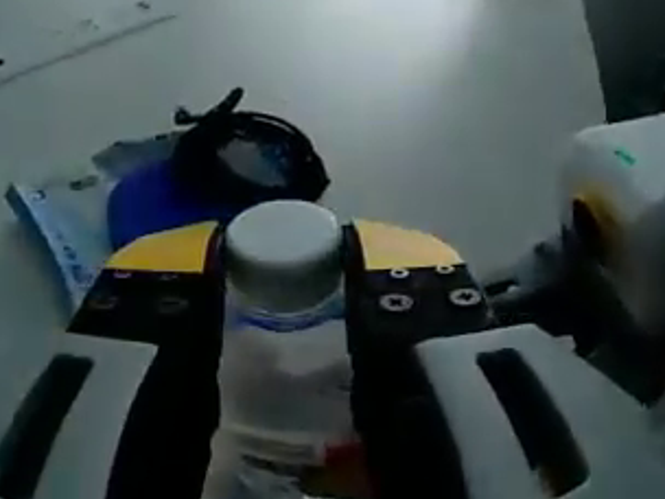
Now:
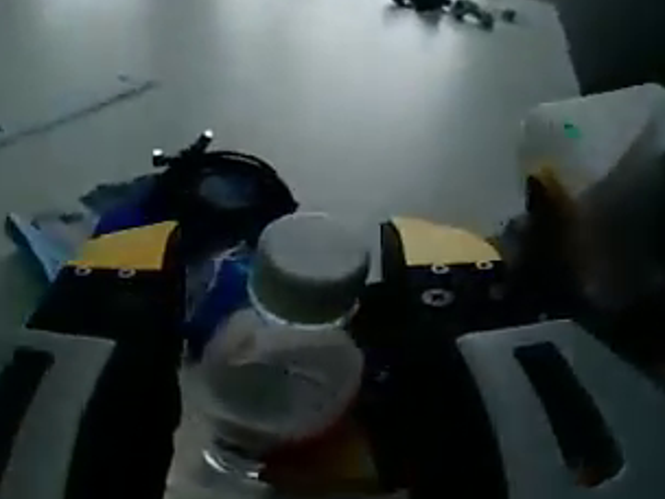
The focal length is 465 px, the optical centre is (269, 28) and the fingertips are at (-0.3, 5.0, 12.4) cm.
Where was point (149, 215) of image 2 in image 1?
[177, 195]
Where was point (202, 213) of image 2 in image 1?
[230, 189]
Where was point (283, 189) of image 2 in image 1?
[318, 164]
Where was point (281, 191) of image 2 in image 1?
[316, 166]
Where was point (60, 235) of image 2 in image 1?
[69, 204]
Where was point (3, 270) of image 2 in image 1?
[7, 244]
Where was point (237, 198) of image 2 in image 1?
[273, 174]
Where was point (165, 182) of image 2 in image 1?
[189, 144]
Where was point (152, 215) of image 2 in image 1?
[182, 199]
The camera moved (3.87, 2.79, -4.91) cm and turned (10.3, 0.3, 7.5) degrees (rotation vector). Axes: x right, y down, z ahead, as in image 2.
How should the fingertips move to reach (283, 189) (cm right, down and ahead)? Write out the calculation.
In image 1: (318, 164)
Lens distortion: small
Corrected for the turn = (318, 164) rotated by (-10.3, -0.3, -7.5) degrees = (343, 252)
Disparity in y = 252 - 189 = 63 px
Pixels from centre = 252 - 28 = 224 px
Depth = (focal length * move down - pixels from centre * move ahead) / disparity = (465 * 2.79 - 224 * (-4.91)) / 63 = (1297.35 - (-1099.84)) / 63 = 2397.19 / 63 = 38.1 cm
Right of the camera: about 1.2 cm
Down from the camera: about 13.7 cm
Offset = (right, down, depth) - fingertips = (1.2, 13.7, 38.1) - (-0.3, 5.0, 12.4) = (1.5, 8.7, 25.7) cm
Would closing now pinch that exact spot? no
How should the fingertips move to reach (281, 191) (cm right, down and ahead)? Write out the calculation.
In image 1: (316, 166)
Lens distortion: small
Corrected for the turn = (316, 166) rotated by (-10.3, -0.3, -7.5) degrees = (341, 255)
Disparity in y = 255 - 191 = 64 px
Pixels from centre = 255 - 28 = 227 px
Depth = (focal length * move down - pixels from centre * move ahead) / disparity = (465 * 2.79 - 227 * (-4.91)) / 64 = (1297.35 - (-1114.57)) / 64 = 2411.92 / 64 = 37.7 cm
Right of the camera: about 1.0 cm
Down from the camera: about 13.8 cm
Offset = (right, down, depth) - fingertips = (1.0, 13.8, 37.7) - (-0.3, 5.0, 12.4) = (1.3, 8.8, 25.3) cm
Would closing now pinch that exact spot? no
